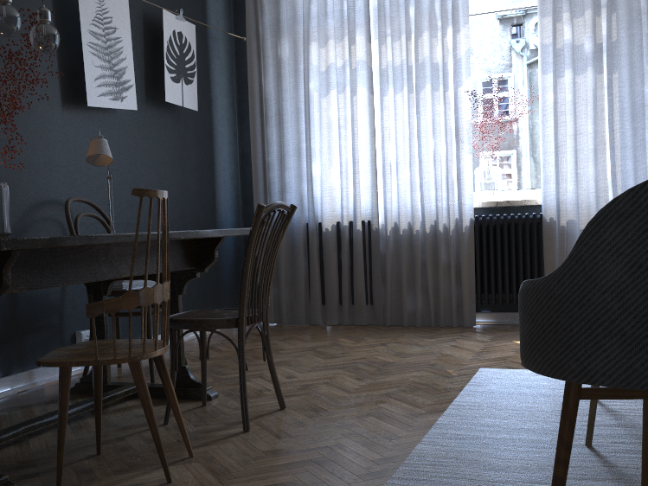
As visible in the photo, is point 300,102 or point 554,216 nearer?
point 554,216

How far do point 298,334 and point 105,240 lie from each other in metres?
2.99

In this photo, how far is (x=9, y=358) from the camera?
3.55 metres

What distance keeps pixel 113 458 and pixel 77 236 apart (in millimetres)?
778

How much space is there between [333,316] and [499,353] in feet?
5.31

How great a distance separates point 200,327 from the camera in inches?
109

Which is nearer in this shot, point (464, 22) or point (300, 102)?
point (464, 22)

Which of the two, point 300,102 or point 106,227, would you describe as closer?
point 106,227

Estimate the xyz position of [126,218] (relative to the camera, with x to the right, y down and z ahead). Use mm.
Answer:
(-1160, -145, 4479)

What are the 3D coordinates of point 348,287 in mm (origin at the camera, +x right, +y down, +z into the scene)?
(171, 317, 5449)

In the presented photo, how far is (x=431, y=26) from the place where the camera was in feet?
16.9

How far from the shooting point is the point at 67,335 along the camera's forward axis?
3939mm

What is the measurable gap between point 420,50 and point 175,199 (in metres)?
1.91

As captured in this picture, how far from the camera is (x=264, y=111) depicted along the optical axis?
5636 millimetres

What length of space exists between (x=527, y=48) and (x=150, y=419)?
163 inches

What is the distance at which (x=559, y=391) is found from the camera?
3156 mm

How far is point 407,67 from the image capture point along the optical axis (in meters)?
5.21

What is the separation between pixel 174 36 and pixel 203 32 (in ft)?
2.07

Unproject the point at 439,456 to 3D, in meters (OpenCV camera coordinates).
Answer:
(0.35, 0.65, 2.34)

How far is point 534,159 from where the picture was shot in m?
5.36

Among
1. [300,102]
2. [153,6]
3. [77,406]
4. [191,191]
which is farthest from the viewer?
[300,102]

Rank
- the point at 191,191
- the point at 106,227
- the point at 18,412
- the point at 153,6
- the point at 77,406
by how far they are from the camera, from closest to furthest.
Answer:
the point at 77,406 → the point at 18,412 → the point at 106,227 → the point at 153,6 → the point at 191,191

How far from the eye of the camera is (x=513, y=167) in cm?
541
